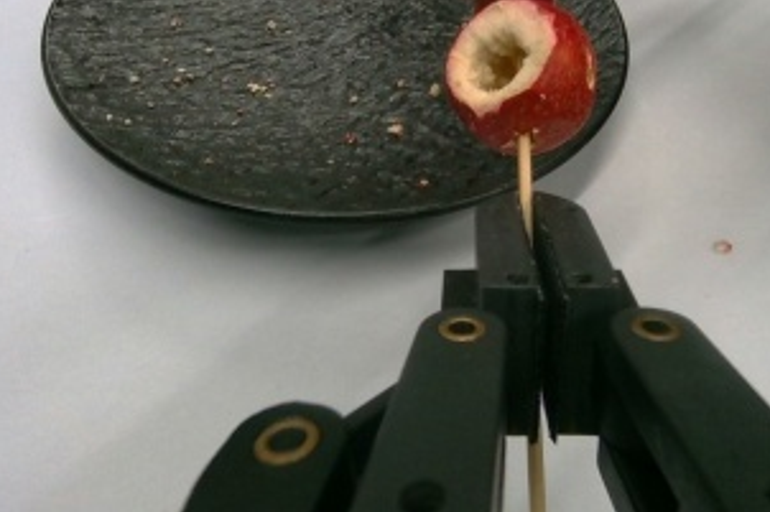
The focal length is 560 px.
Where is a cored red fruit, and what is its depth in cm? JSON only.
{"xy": [518, 62], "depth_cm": 9.3}
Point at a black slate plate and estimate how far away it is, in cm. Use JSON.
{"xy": [248, 34], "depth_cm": 21.1}
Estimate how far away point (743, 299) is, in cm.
17.4
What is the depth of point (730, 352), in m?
0.162
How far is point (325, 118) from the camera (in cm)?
18.7
